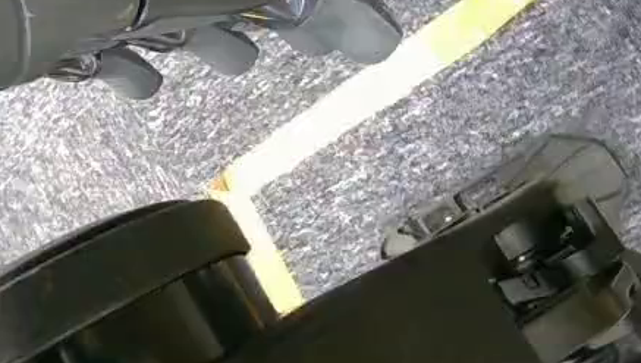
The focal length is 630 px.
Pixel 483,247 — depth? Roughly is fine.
Approx. 0.21 meters
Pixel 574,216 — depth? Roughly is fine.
Approx. 0.24 meters
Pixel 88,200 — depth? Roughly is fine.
Approx. 0.92 meters
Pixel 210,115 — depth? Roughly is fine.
Approx. 0.79 meters
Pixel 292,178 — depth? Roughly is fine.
Approx. 0.75 meters
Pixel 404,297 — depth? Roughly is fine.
Approx. 0.18 meters
